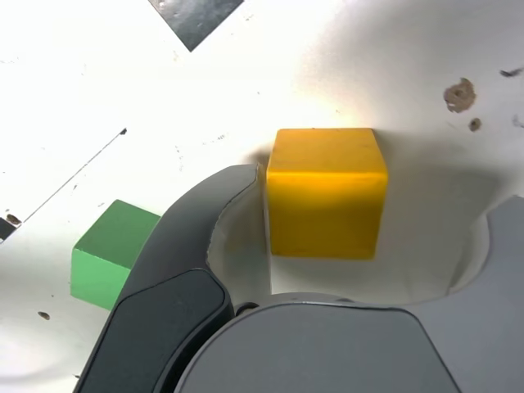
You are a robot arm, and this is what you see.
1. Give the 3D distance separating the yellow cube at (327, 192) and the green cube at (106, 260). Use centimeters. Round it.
11 cm
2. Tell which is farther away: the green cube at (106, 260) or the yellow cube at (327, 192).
The green cube
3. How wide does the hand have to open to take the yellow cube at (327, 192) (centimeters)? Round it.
4 cm
